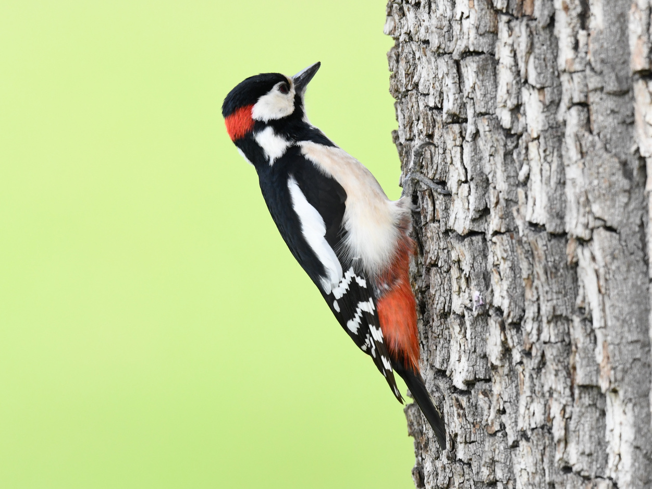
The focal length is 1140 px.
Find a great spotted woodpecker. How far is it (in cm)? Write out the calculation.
Location: (334, 224)
Endpoints: (253, 75), (442, 448)
Size in the image = √((442 − 253)² + (448 − 75)²) = 418 px
Real size ≈ 20.5 cm
Depth = focal length × real size ÷ size in the image = 1140 × 20.5 ÷ 418 = 55.9 cm
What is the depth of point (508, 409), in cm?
43.9
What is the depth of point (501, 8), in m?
0.43
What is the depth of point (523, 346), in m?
0.43
